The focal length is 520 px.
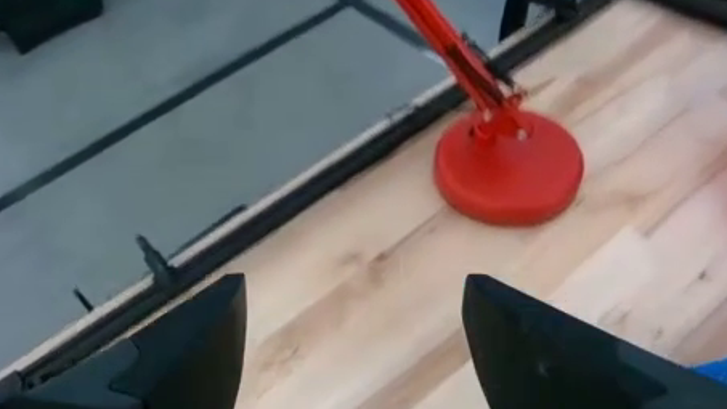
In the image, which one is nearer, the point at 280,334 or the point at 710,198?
the point at 280,334

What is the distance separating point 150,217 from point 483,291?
1.644 metres

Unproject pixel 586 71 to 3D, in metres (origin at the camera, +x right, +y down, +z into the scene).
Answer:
(0.264, -0.159, 0.647)

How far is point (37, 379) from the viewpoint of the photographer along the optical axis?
17.14 inches

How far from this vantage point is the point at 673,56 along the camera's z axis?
2.135 feet

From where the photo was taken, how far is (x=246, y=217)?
537 mm

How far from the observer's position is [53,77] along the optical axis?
2.042 m

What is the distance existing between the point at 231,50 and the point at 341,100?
55.7 cm

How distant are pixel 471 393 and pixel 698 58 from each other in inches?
19.41

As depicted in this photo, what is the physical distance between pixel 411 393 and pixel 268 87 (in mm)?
1644

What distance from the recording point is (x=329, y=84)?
6.232 ft

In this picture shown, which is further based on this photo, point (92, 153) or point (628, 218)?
point (92, 153)

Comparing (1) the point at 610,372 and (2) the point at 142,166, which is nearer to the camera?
(1) the point at 610,372

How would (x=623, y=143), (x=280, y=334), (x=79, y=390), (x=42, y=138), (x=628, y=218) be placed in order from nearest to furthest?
(x=79, y=390)
(x=280, y=334)
(x=628, y=218)
(x=623, y=143)
(x=42, y=138)

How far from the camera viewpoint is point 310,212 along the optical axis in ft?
1.802

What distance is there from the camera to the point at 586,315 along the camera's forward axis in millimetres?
467

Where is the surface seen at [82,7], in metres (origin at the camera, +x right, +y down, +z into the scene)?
(-1.266, -0.892, 2.221)

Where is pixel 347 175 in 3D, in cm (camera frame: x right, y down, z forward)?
(-1.9, -3.1, 56.9)

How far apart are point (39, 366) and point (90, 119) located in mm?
1683

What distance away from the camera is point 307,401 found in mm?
435

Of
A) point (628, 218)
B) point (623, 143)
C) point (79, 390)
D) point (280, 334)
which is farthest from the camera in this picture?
point (623, 143)

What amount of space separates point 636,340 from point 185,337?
0.464 metres

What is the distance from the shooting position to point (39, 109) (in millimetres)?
1930
